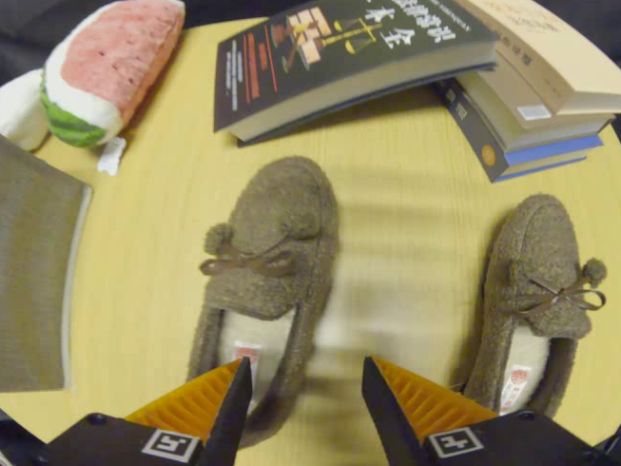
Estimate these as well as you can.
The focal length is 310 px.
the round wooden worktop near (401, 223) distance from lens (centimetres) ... 25.4
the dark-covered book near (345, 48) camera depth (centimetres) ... 22.1
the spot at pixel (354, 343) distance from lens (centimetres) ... 22.1
